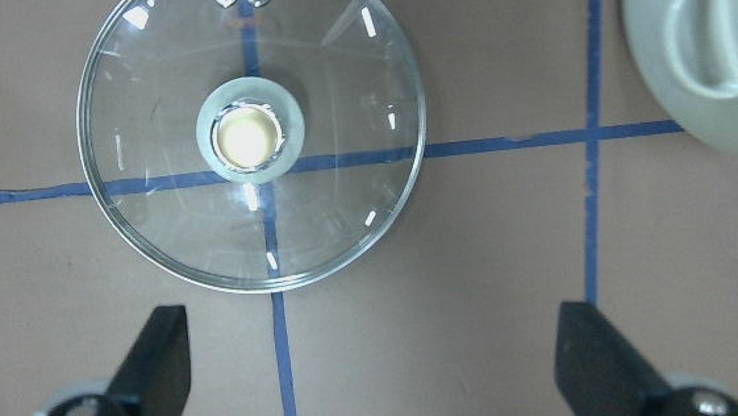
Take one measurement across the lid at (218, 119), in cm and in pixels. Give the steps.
True span ≈ 23.6 cm
Edges: (78, 119), (424, 119)
Span in the image = 424 - 78 = 346 px
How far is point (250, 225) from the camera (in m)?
0.441
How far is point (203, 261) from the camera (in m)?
0.444
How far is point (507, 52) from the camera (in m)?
0.429
